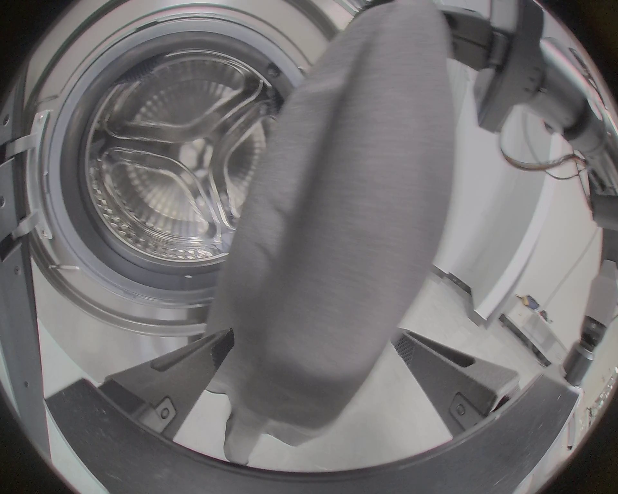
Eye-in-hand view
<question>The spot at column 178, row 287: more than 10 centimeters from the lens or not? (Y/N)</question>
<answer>Y</answer>
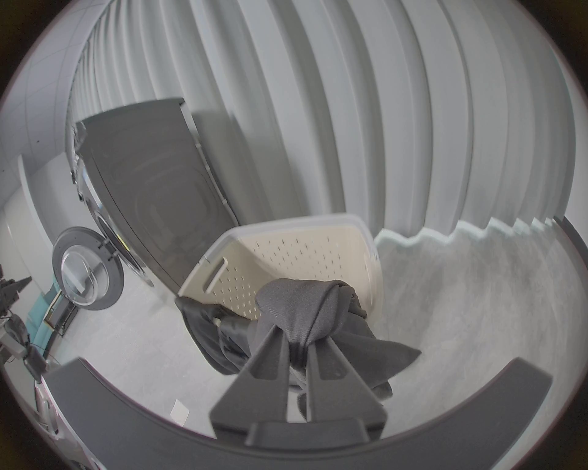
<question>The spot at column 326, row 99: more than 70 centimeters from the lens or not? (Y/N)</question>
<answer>N</answer>
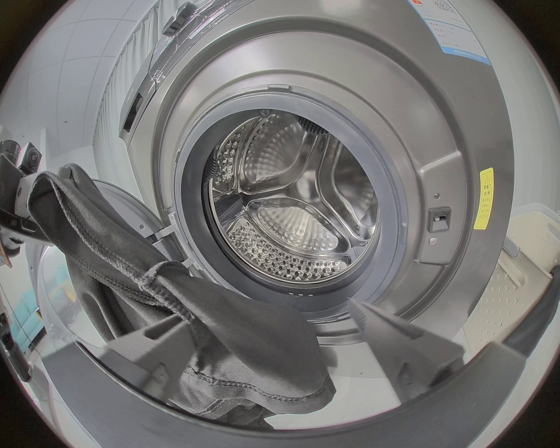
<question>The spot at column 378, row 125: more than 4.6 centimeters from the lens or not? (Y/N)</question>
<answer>Y</answer>
